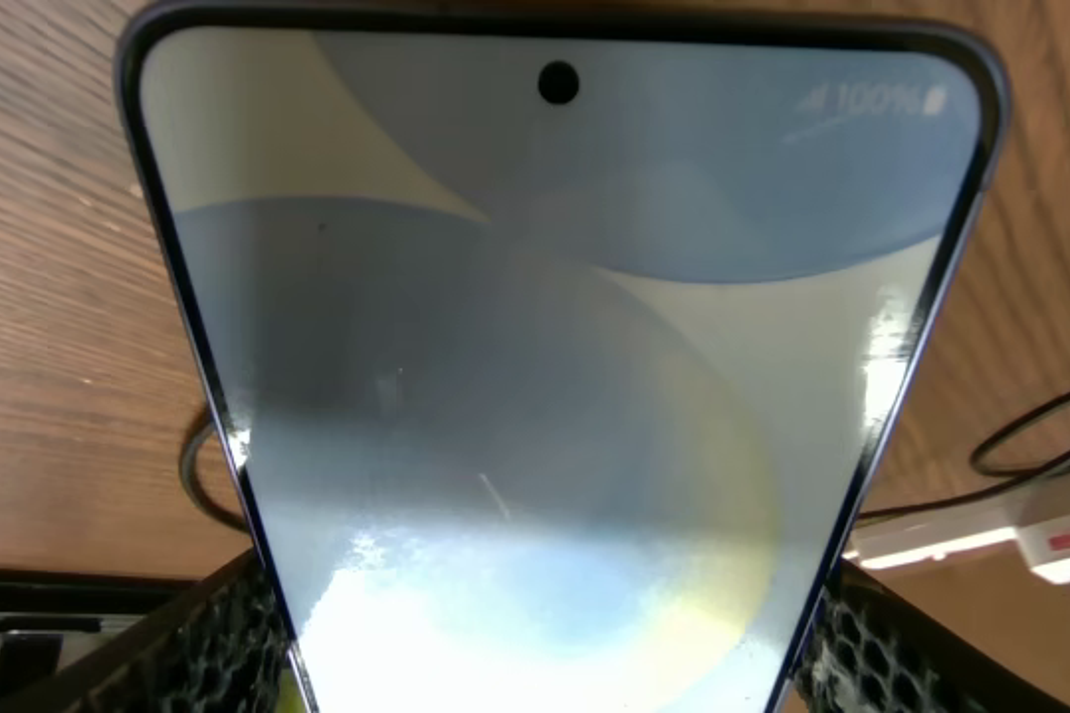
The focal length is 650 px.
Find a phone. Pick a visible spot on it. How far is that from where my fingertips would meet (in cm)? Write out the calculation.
Where the fingertips would meet: at (549, 585), depth ≈ 9.5 cm
Phone: at (565, 236), depth ≈ 6.4 cm
Forward = object depth - fingertip depth = 6.4 - 9.5 = -3.1 cm
Right of the fingertips ≈ 0.2 cm
Down from the fingertips ≈ -4.6 cm
Straight-line distance = sqrt(forward^2 + right^2 + down^2) = sqrt((-3.1)^2 + 0.2^2 + (-4.6)^2) = 5.6 cm
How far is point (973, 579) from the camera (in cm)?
75.2
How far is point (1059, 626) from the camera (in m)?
0.70
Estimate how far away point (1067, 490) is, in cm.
40.8
